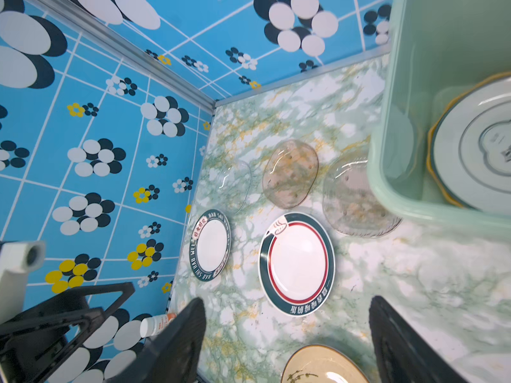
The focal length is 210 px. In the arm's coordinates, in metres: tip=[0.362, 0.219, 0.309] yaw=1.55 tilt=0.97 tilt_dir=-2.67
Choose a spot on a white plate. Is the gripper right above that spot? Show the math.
White plate: pixel (509, 148)
Where the gripper would land: (392, 284)
Gap right in the image ≈ 0.159 m
Gap up in the image ≈ 0.150 m
Image right, in the arm's axes = (cos(yaw), sin(yaw)) = (cos(1.55), sin(1.55)) = (0.021, 1.000)
Image up, in the arm's axes = (-sin(yaw), cos(yaw)) = (-1.000, 0.021)
Move = gap right × image right + gap up × image up = 0.159 × (0.021, 1.000) + 0.150 × (-1.000, 0.021) = (-0.147, 0.162) m
Target = tip + move = (0.362, 0.219) + (-0.147, 0.162) = (0.215, 0.381) m
Length of the move = √((-0.147)² + 0.162²) = 0.219 m
Lined up (within 0.02 m)? 0.219 ≥ 0.02, so no
